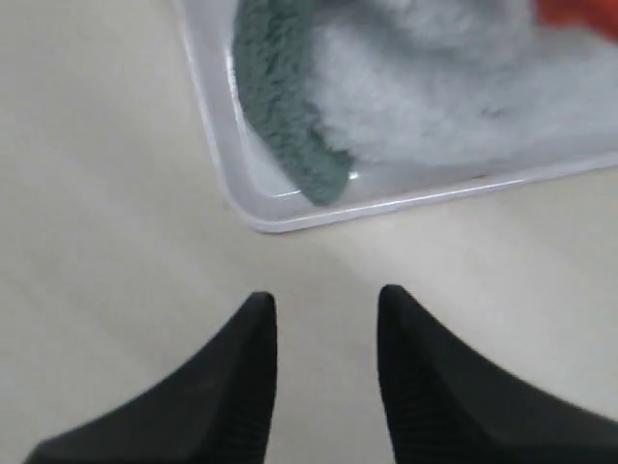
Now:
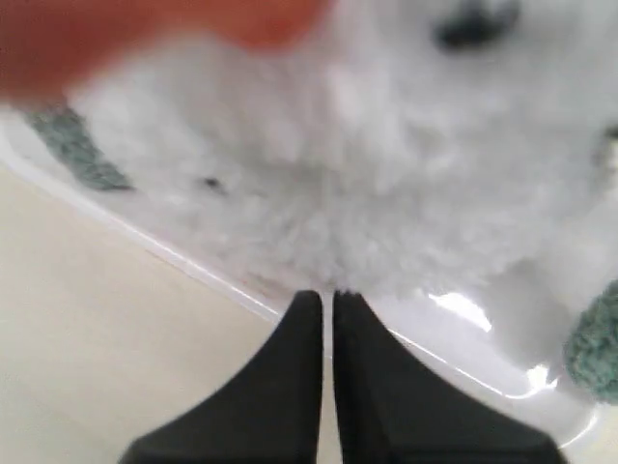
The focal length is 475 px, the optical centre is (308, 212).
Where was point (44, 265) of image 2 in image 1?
[164, 145]
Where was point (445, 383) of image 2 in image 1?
on the gripper
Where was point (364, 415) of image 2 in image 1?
on the gripper
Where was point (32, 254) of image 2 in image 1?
[156, 136]
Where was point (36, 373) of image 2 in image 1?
[149, 218]
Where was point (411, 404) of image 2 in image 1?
on the gripper
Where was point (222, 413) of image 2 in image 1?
on the gripper
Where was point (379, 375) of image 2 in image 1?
on the gripper
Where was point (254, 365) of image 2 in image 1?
on the gripper
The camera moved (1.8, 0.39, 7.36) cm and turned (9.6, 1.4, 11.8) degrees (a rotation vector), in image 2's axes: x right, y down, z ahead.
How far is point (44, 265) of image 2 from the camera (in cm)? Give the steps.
Match in image 1: (164, 145)
Lens distortion: small
Without the rotation = (164, 145) rotated by (-9.6, -1.4, -11.8) degrees = (149, 256)
Shift in x = 149 - 44 = 105 px
Pixels from centre = 149 - 308 = -159 px
Depth = (focal length * move right - pixels from centre * move ahead) / shift = (475 * 1.8 - (-159) * 7.36) / 105 = (855 - (-1170.24)) / 105 = 2025.24 / 105 = 19.3 cm
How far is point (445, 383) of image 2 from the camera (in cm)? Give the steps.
Match in image 1: it moves with the camera, so can't triangulate
Depth by eye ~ 7.3 cm
